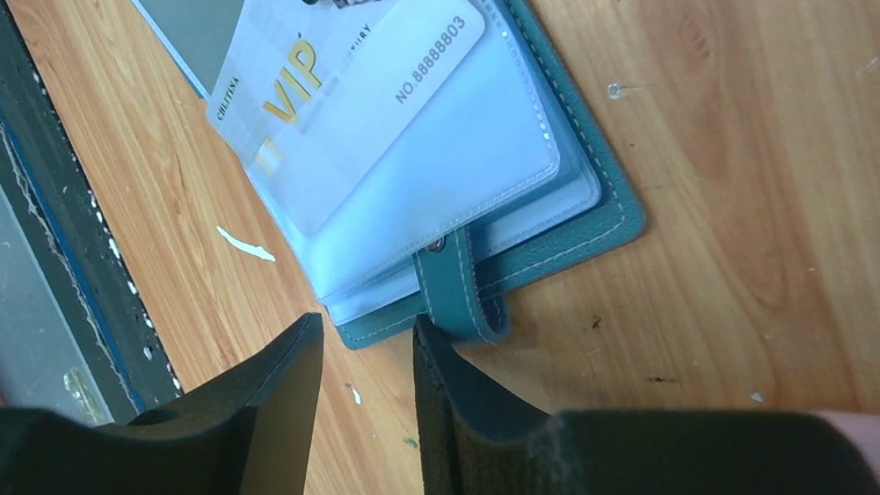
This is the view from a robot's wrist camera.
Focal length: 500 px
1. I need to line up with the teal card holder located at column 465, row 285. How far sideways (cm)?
right 2.5 cm
